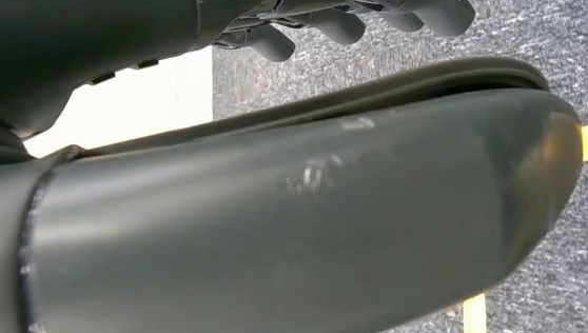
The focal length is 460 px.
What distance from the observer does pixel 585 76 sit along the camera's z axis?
21.10 inches

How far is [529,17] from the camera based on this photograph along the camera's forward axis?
590mm

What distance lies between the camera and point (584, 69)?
0.54 m

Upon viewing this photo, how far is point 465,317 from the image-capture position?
2.362 feet

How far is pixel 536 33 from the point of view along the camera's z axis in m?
0.58

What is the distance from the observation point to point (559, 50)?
559mm
